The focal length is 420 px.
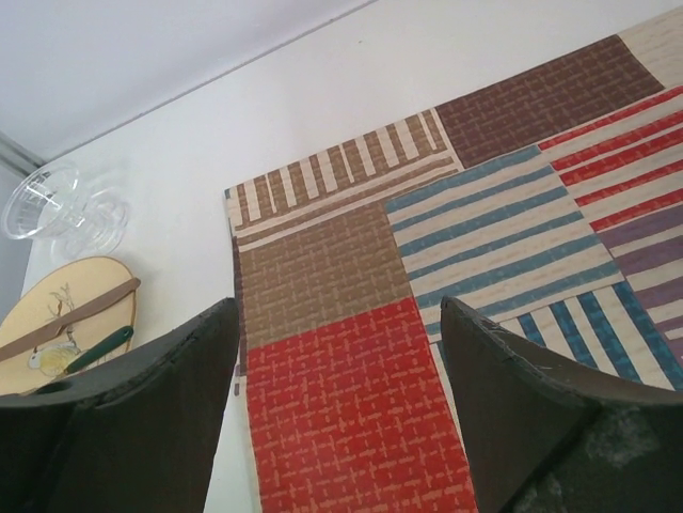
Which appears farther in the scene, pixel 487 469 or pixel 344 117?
pixel 344 117

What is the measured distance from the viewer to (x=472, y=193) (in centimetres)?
37.9

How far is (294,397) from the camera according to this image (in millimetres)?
342

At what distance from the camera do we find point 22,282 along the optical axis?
54.4 cm

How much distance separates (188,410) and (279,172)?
390 millimetres

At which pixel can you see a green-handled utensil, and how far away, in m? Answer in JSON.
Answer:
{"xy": [97, 346], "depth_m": 0.394}

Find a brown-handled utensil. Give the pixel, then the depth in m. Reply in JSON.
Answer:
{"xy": [75, 314], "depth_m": 0.434}

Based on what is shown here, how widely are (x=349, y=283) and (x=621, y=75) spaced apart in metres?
0.321

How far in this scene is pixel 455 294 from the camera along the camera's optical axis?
342 mm

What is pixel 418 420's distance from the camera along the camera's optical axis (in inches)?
11.97

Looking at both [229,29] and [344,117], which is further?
[229,29]

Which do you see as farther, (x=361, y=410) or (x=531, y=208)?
(x=531, y=208)

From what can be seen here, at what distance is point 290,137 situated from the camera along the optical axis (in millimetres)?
492

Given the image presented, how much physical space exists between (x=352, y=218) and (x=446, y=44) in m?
0.247

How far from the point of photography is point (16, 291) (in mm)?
537

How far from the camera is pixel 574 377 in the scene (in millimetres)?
78

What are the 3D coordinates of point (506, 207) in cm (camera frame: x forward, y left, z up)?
(36.2, -14.2, 4.3)

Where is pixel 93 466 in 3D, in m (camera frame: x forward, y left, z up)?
(0.064, 0.039, -0.033)

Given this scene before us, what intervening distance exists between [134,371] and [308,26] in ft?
2.007
